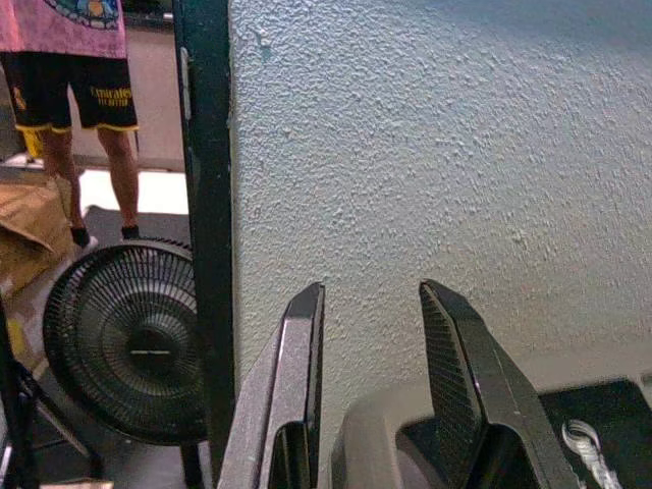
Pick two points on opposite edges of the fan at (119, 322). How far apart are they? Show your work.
Actual span ≈ 29.5 cm
Edge pixels: (112, 246), (130, 435)
Span in the image = √((130 - 112)² + (435 - 246)²) = 190 px
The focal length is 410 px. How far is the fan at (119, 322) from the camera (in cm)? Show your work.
Distance from the camera = focal length · actual span / span in the image = 410 · 29.5 / 190 = 63.7 cm
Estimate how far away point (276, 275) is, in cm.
26.1
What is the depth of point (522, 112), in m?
0.226
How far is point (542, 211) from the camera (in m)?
0.261
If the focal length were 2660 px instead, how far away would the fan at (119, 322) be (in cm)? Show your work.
Distance from the camera = focal length · actual span / span in the image = 2660 · 29.5 / 190 = 413.0 cm
